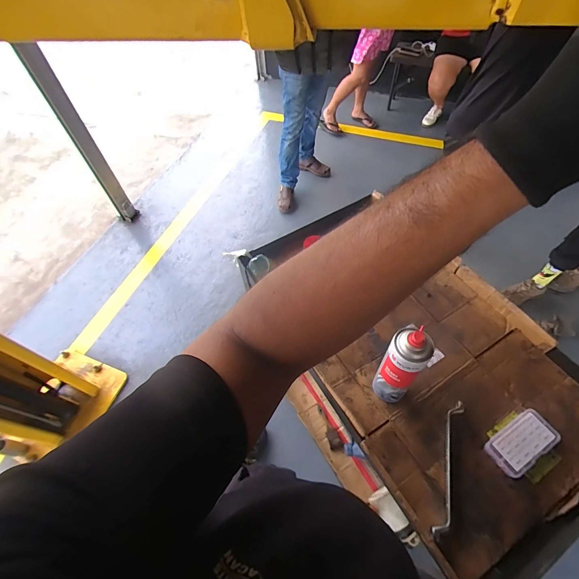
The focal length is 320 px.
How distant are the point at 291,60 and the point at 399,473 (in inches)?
32.13

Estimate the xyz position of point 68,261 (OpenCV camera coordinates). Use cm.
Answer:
(-153.1, -19.5, 219.1)

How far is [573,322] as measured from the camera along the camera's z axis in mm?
1533

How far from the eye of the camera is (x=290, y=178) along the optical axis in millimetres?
2134

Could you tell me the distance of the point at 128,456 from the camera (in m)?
0.207

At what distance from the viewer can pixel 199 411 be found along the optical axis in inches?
9.09

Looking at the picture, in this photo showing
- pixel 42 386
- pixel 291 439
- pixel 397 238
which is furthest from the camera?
pixel 42 386

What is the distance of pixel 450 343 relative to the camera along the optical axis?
0.704 meters

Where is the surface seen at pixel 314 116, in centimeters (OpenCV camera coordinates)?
(17.0, -117.6, 215.7)

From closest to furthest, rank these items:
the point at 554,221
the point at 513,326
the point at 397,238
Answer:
the point at 397,238 < the point at 513,326 < the point at 554,221

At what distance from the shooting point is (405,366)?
0.509 m

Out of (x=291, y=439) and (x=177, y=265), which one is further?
(x=177, y=265)

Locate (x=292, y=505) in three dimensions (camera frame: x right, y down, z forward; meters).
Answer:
(0.003, 0.225, 0.329)

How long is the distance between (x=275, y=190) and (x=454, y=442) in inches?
80.49

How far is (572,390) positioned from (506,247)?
151.2 cm

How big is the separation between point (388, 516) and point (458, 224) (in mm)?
1237

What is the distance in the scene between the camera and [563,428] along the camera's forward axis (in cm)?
60.6

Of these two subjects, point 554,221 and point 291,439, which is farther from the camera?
point 554,221

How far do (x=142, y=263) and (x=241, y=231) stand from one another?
66.3 cm

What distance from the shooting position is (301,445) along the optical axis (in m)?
1.276

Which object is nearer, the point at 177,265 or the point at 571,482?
the point at 571,482

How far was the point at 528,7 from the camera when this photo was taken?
0.245 m

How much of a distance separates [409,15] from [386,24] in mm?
18
